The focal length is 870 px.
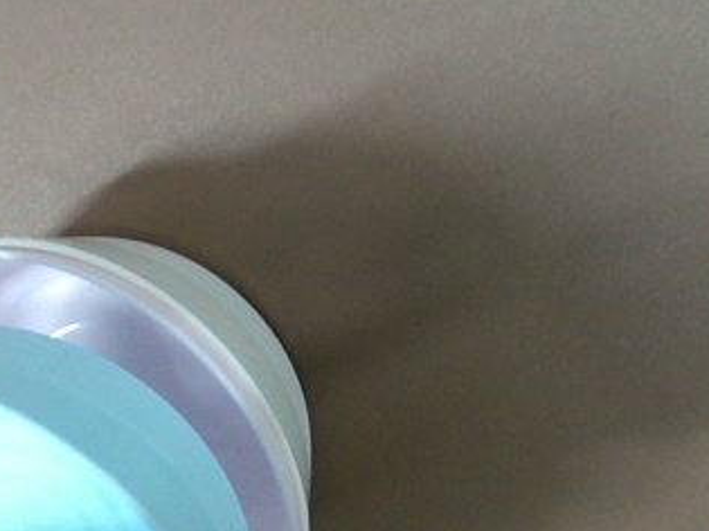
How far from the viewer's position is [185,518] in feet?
0.449

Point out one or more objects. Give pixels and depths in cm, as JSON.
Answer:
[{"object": "white bowl", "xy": [230, 352], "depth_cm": 18.6}]

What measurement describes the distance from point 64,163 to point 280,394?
75mm

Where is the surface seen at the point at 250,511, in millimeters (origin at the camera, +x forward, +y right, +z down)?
(188, -23, 54)

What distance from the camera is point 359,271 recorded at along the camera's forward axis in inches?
7.73

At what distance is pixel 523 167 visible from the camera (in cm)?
18.4

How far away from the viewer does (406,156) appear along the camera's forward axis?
0.188m

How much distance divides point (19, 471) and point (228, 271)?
6.4 centimetres

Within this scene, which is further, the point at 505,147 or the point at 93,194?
the point at 93,194

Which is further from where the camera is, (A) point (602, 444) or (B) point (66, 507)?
(A) point (602, 444)

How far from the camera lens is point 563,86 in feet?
0.584

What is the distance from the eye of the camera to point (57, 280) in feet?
0.669

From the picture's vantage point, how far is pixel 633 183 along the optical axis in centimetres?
18.0

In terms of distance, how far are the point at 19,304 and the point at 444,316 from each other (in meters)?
0.102

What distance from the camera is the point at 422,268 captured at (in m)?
0.193

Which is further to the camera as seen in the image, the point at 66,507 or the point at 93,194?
the point at 93,194

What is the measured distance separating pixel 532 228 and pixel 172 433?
3.39 inches

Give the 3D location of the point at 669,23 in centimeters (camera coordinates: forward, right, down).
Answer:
(17.1, 6.0, -4.6)
